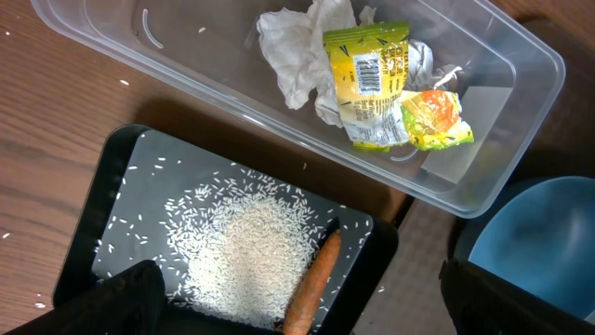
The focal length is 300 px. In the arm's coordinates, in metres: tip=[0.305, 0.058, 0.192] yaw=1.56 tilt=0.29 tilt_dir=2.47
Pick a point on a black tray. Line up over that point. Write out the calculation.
Black tray: pixel (137, 143)
Where the gripper would land: (260, 155)
Error right in the image ≈ -0.108 m
Error up in the image ≈ 0.014 m
Image right, in the arm's axes = (cos(yaw), sin(yaw)) = (cos(1.56), sin(1.56)) = (0.011, 1.000)
Image up, in the arm's axes = (-sin(yaw), cos(yaw)) = (-1.000, 0.011)
Move = error right × image right + error up × image up = -0.108 × (0.011, 1.000) + 0.014 × (-1.000, 0.011) = (-0.015, -0.108) m
Target = tip + move = (0.305, 0.058) + (-0.015, -0.108) = (0.290, -0.050) m
Distance to move = √((-0.015)² + (-0.108)²) = 0.109 m
Lined up before the move (within 0.02 m)? 0.109 ≥ 0.02, so no
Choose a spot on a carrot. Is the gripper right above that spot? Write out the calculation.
Carrot: pixel (310, 289)
Where the gripper would land: (260, 155)
Error right in the image ≈ 0.047 m
Error up in the image ≈ -0.137 m
Image right, in the arm's axes = (cos(yaw), sin(yaw)) = (cos(1.56), sin(1.56)) = (0.011, 1.000)
Image up, in the arm's axes = (-sin(yaw), cos(yaw)) = (-1.000, 0.011)
Move = error right × image right + error up × image up = 0.047 × (0.011, 1.000) + (-0.137) × (-1.000, 0.011) = (0.138, 0.045) m
Target = tip + move = (0.305, 0.058) + (0.138, 0.045) = (0.443, 0.103) m
Distance to move = √(0.138² + 0.045²) = 0.145 m
Lined up (within 0.02 m)? 0.145 ≥ 0.02, so no
